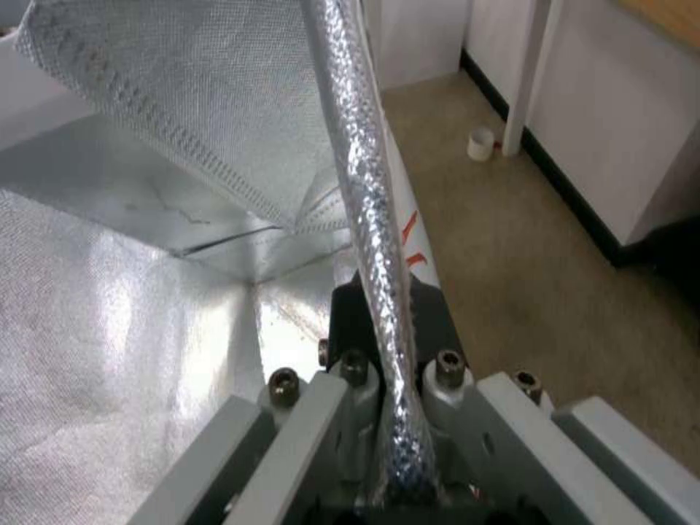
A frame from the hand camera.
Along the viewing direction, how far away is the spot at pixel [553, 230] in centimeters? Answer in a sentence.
The z-distance from the camera to the spot at pixel [553, 230] is 101.8 centimeters.
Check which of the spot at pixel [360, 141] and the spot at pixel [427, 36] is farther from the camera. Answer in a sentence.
Depth comparison of the spot at pixel [360, 141] and the spot at pixel [427, 36]: the farther is the spot at pixel [427, 36].
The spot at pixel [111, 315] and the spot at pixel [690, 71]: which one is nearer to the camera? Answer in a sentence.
In the comparison between the spot at pixel [111, 315] and the spot at pixel [690, 71], the closer to the camera is the spot at pixel [111, 315].
